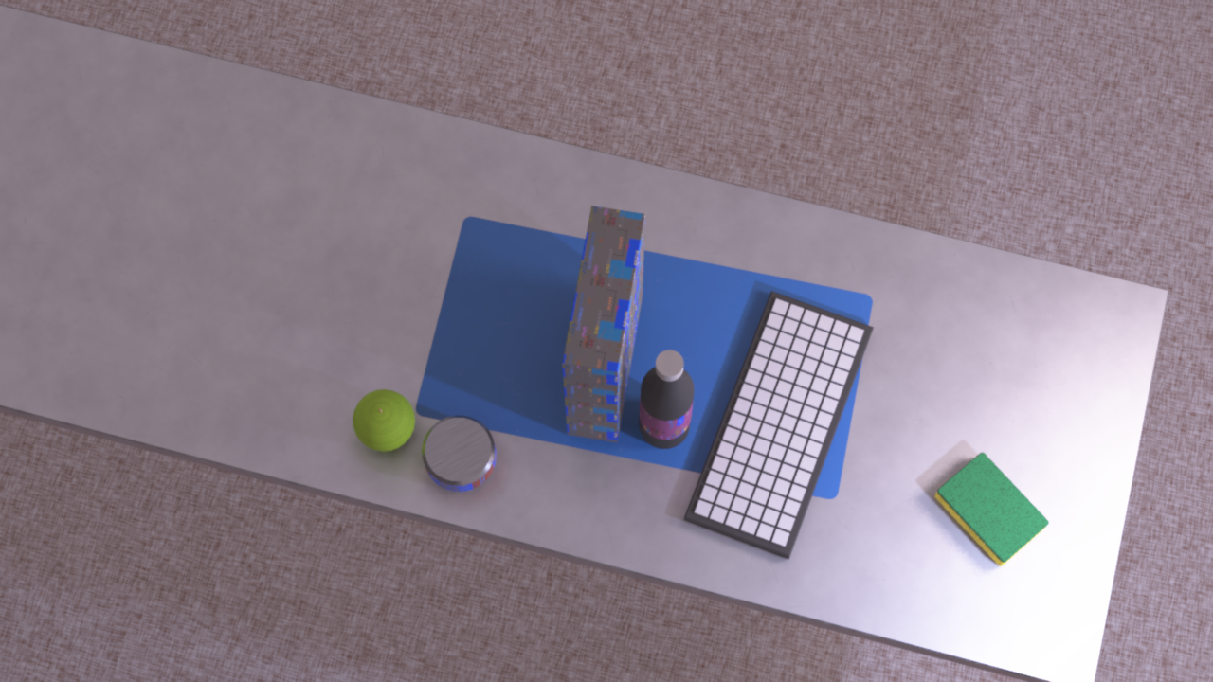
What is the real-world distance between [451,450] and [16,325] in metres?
0.557

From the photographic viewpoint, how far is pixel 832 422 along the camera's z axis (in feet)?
7.865

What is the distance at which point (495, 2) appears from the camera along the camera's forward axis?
359.0 centimetres

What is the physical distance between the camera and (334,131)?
8.323 feet

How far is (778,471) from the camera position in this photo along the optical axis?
2.378 m

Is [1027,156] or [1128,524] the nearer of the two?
[1128,524]

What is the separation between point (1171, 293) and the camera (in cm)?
341.0

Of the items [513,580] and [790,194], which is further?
[790,194]

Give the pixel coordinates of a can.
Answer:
(459, 453)

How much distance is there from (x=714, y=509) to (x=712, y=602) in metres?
0.909

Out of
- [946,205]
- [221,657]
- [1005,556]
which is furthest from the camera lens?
[946,205]

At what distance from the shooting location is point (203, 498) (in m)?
3.299

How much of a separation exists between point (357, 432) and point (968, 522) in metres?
0.712

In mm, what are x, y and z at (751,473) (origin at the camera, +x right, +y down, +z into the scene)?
(168, 154, 2375)

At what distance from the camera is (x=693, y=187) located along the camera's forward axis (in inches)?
98.87

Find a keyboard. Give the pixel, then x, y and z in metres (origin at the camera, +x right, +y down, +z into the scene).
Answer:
(779, 424), at (0.203, 0.098, 2.397)

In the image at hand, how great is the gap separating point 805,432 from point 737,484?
10.2 centimetres

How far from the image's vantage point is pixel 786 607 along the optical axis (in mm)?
2341

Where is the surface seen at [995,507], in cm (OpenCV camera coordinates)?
(44.8, 19.2, 235.1)
